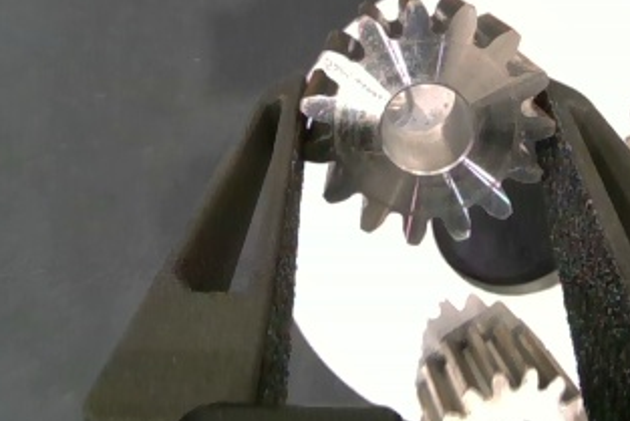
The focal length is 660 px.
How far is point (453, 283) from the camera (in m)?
0.187
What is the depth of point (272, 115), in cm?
10.8
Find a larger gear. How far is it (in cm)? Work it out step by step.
Pixel: (425, 85)
Opposite edges: (331, 40), (502, 183)
Size in pixels = √((502 − 331)² + (183 − 40)²) = 223 px
Physical size ≈ 3.8 cm
Distance from the camera = focal length × physical size ÷ size in pixels = 660 × 3.8 ÷ 223 = 11.2 cm
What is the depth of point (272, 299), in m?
0.076
